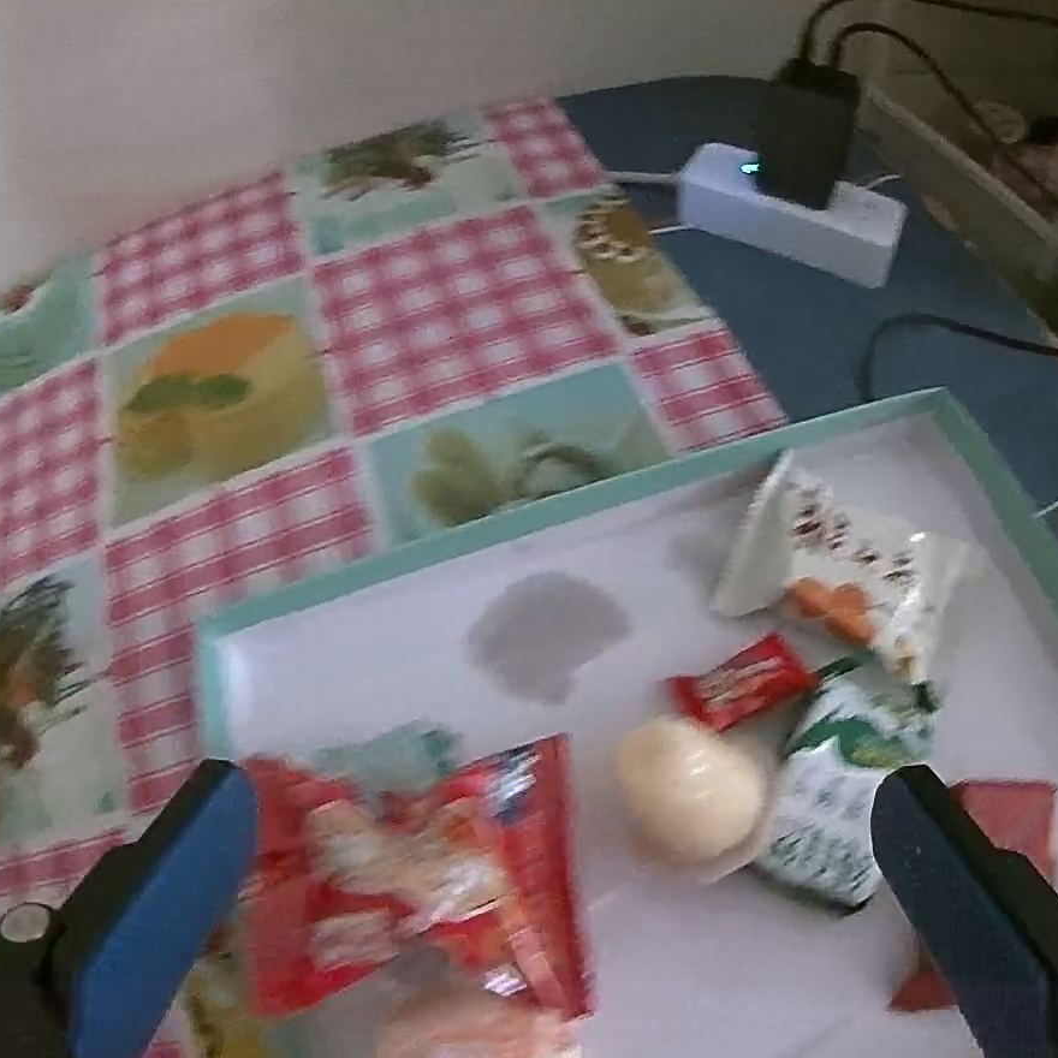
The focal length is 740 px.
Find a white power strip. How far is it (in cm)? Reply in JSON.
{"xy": [800, 212], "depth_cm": 32.8}
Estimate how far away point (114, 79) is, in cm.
31.3
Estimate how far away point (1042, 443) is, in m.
0.289
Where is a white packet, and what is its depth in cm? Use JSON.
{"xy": [848, 572], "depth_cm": 23.6}
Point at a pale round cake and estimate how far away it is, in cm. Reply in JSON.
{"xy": [685, 791], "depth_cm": 18.5}
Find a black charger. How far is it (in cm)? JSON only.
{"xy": [806, 140], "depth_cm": 29.4}
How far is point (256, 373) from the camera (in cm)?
32.5
